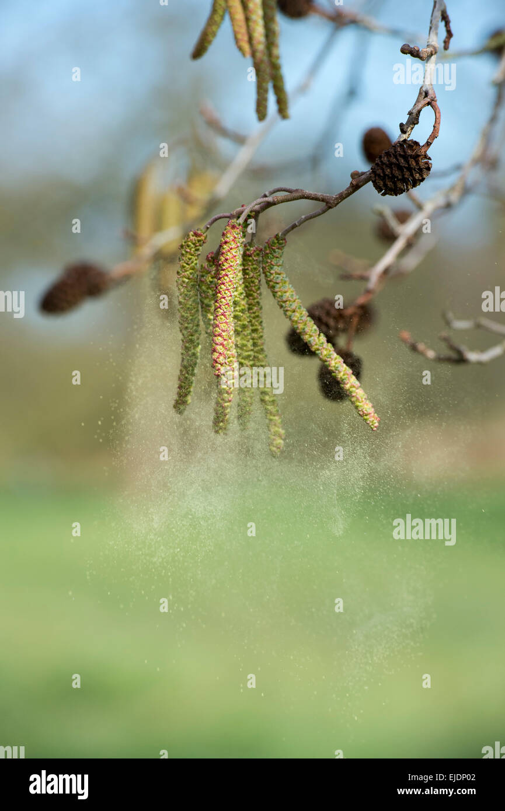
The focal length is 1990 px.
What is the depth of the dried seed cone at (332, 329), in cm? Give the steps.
Edges: (286, 343), (371, 304)
Real size ≈ 3.3 cm
Size in the image = √((371 - 286)² + (343 - 304)²) = 94 px
Depth = focal length · real size / size in the image = 1990 · 3.3 / 94 = 69.9 cm
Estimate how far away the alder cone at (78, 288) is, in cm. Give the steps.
Edges: (38, 307), (107, 270)
Real size ≈ 3.3 cm
Size in the image = √((107 - 38)² + (307 - 270)²) = 78 px
Depth = focal length · real size / size in the image = 1990 · 3.3 / 78 = 84.2 cm
